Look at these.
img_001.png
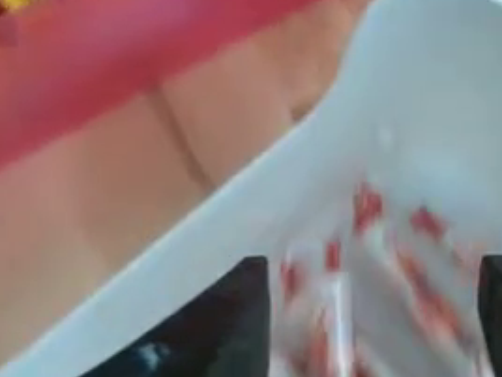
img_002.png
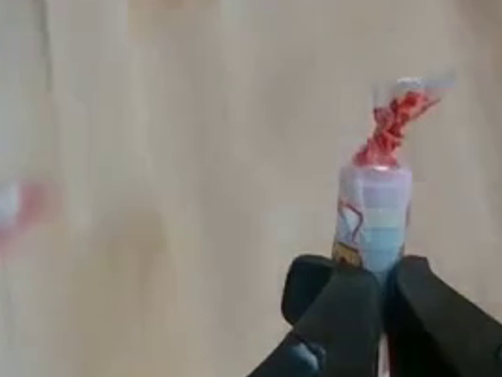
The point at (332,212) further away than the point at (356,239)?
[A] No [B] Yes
[B] Yes
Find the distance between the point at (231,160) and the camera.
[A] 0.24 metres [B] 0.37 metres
[A] 0.24 metres
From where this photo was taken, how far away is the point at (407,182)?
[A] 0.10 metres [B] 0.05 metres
[A] 0.10 metres
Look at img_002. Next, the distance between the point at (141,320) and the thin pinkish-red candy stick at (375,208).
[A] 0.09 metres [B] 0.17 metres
[B] 0.17 metres
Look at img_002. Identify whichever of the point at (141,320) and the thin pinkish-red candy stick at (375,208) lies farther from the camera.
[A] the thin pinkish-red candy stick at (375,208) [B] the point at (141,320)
[B] the point at (141,320)
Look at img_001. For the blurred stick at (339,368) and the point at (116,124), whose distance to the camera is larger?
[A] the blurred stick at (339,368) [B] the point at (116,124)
[B] the point at (116,124)
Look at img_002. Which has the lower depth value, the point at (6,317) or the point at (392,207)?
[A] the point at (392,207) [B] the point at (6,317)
[A] the point at (392,207)
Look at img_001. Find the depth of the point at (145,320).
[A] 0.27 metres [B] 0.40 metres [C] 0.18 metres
[C] 0.18 metres
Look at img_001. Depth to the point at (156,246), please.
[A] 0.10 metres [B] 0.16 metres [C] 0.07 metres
[B] 0.16 metres
